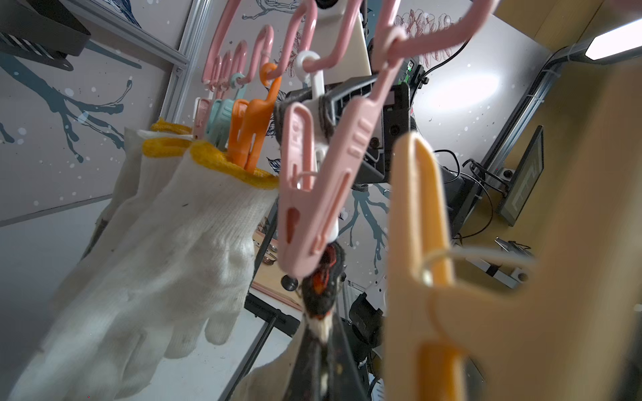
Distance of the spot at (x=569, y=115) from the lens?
732 millimetres

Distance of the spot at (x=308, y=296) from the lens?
83 millimetres

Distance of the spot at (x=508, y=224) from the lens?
836 millimetres

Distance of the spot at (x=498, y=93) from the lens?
711 millimetres

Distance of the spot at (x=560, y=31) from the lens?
712 millimetres

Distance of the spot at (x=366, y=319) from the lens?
508 millimetres

